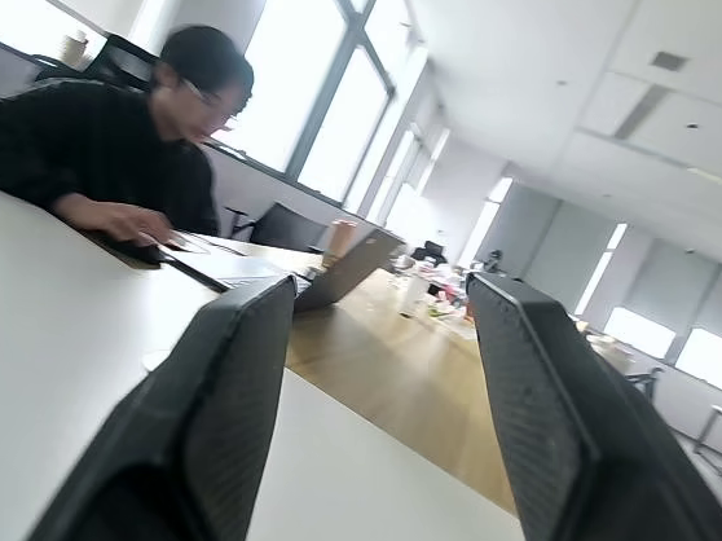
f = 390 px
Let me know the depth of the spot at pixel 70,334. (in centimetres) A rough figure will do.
38 cm.

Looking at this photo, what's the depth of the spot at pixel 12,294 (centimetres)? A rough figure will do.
40 cm.

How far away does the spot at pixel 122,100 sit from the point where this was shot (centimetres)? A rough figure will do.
90 cm.

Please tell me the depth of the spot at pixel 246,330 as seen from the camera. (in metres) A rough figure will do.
0.07 m.

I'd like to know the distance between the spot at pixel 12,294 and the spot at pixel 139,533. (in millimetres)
478 mm.

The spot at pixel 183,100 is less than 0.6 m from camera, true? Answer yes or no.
No.

